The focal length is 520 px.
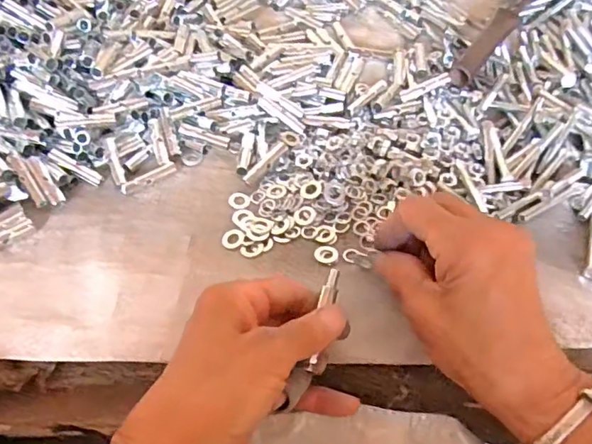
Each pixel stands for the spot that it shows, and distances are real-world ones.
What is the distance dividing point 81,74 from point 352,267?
265 mm

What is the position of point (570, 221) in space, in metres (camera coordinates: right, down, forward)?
(0.194, 0.000, 0.368)

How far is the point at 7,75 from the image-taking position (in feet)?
1.327

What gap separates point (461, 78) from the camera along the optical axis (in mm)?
440

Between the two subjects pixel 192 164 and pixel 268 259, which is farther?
pixel 192 164

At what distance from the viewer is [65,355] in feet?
0.999

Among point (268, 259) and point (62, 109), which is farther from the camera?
point (62, 109)

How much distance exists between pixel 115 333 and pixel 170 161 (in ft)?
0.481

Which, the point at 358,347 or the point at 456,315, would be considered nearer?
the point at 456,315

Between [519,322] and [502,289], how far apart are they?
17 mm

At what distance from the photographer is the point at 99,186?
39.6cm

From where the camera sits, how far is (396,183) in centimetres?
38.2

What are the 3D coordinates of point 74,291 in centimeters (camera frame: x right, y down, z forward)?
(-14.5, 4.6, 34.1)

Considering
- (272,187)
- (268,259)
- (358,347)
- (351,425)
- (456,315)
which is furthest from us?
(272,187)

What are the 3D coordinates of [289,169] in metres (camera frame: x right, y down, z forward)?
(-0.005, -0.040, 0.397)

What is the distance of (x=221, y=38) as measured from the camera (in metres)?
0.464

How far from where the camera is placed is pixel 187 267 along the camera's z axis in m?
0.344

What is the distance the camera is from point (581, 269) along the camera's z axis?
1.119ft

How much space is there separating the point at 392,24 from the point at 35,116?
333 millimetres

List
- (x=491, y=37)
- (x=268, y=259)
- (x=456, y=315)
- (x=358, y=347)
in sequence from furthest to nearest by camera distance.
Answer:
(x=491, y=37)
(x=268, y=259)
(x=358, y=347)
(x=456, y=315)

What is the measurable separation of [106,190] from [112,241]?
51 mm

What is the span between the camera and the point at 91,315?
1.070 ft

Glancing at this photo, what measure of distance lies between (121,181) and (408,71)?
0.261m
